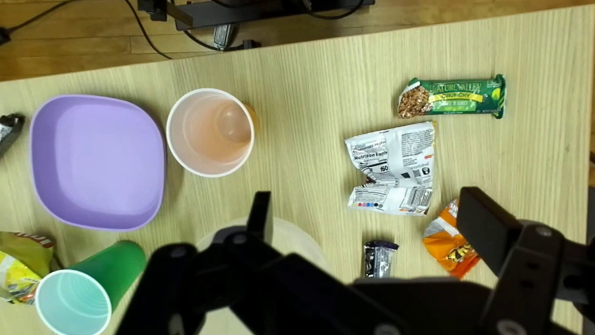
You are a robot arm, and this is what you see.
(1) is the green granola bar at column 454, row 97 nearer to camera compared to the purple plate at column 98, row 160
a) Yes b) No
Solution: a)
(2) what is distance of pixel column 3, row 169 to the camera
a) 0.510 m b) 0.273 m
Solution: a)
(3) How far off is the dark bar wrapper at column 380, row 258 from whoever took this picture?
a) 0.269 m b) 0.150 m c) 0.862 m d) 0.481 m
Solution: d)
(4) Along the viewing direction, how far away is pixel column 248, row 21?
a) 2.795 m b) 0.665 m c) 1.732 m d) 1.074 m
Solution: d)
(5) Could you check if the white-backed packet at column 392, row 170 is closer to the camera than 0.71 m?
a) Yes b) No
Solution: a)
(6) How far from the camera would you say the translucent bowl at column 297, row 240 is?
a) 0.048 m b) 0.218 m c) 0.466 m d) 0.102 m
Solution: c)
